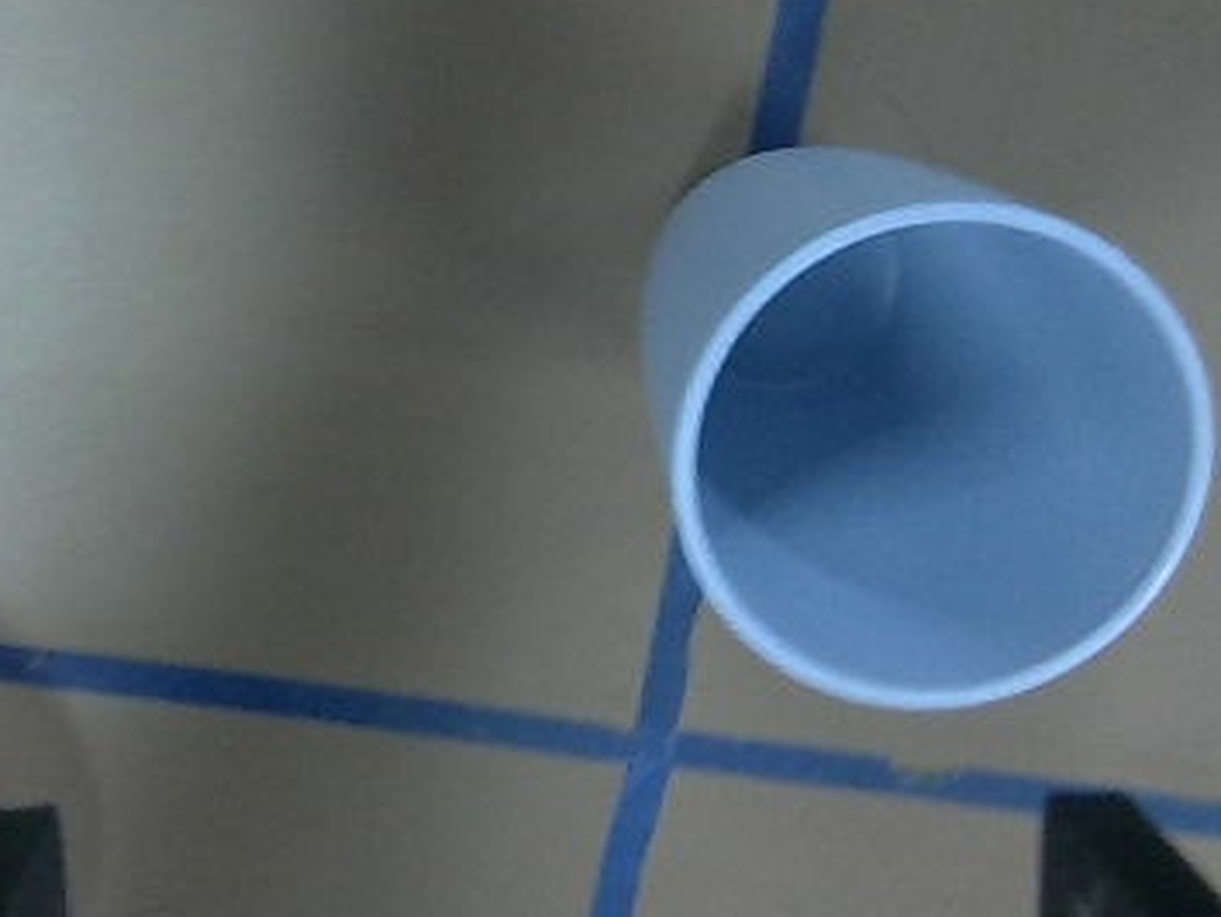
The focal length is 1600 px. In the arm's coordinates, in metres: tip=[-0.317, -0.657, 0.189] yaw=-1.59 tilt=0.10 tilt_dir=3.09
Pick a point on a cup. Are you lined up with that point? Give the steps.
Cup: at (932, 408)
Where the gripper would land: (483, 349)
Gap right in the picture ≈ 0.084 m
Gap up in the picture ≈ -0.003 m
Picture right, in the arm's axes = (cos(yaw), sin(yaw)) = (cos(-1.59), sin(-1.59)) = (-0.019, -1.000)
Picture up, in the arm's axes = (-sin(yaw), cos(yaw)) = (1.000, -0.019)
Move = gap right · picture right + gap up · picture up = 0.084 · (-0.019, -1.000) + (-0.003) · (1.000, -0.019) = (-0.005, -0.084) m
Goal = tip + move = (-0.317, -0.657) + (-0.005, -0.084) = (-0.322, -0.741) m
Length of the move = √((-0.005)² + (-0.084)²) = 0.084 m
Lined up (within 0.02 m)? 0.084 ≥ 0.02, so no
